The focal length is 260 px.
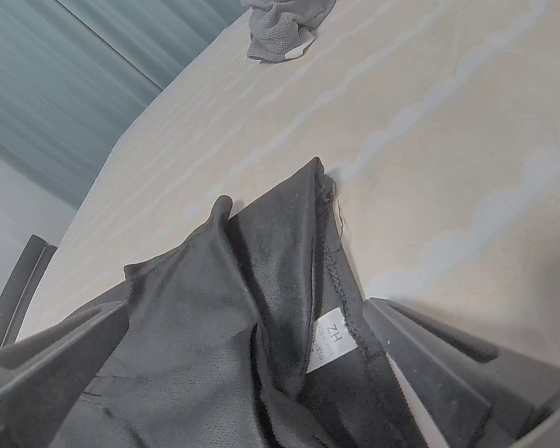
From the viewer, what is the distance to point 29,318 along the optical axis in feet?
1.813

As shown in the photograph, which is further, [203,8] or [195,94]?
[203,8]

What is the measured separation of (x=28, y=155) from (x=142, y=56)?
1411mm

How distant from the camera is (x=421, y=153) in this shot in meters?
0.126

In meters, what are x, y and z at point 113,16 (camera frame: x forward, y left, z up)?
(0.968, 0.907, 1.137)

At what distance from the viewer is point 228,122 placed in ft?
0.995

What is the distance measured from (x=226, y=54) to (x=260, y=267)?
2.028 ft

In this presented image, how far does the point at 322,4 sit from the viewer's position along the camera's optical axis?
0.292m

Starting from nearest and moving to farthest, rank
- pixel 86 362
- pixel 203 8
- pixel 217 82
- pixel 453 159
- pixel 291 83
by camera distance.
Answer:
pixel 86 362 < pixel 453 159 < pixel 291 83 < pixel 217 82 < pixel 203 8

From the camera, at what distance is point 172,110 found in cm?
61.0

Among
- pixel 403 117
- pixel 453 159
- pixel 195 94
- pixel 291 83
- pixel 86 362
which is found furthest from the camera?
pixel 195 94

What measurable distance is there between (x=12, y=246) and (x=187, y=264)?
2784 mm

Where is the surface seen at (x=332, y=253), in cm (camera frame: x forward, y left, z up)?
(13.2, -2.6, -1.5)

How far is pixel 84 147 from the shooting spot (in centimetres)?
157.6

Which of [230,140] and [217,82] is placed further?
[217,82]

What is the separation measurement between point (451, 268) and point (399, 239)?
2.6cm

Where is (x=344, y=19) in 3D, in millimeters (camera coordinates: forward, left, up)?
(251, -87, 237)

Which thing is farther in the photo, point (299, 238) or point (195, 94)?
point (195, 94)

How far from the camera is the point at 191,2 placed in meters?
1.019

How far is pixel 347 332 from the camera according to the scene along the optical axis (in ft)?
0.363

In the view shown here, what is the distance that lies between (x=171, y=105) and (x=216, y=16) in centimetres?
88.9

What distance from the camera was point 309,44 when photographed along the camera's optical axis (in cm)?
27.2

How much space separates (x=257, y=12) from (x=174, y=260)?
13.14 inches
